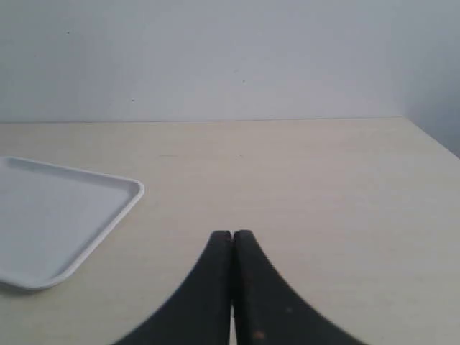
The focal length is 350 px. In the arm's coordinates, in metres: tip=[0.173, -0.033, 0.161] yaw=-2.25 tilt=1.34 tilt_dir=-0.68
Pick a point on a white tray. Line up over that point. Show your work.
White tray: pixel (62, 208)
Going straight down, the gripper lands: below the image
Offset right in the image ≈ -0.202 m
Offset up in the image ≈ 0.258 m
Image right, in the arm's axes = (cos(yaw), sin(yaw)) = (cos(-2.25), sin(-2.25)) = (-0.628, -0.778)
Image up, in the arm's axes = (-sin(yaw), cos(yaw)) = (0.778, -0.628)
Move = offset right × image right + offset up × image up = -0.202 × (-0.628, -0.778) + 0.258 × (0.778, -0.628) = (0.328, -0.005) m
Target = tip + move = (0.173, -0.033) + (0.328, -0.005) = (0.501, -0.038) m
Length of the move = √(0.328² + (-0.005)²) = 0.328 m
Already lined up (within 0.02 m)? 0.328 ≥ 0.02, so no
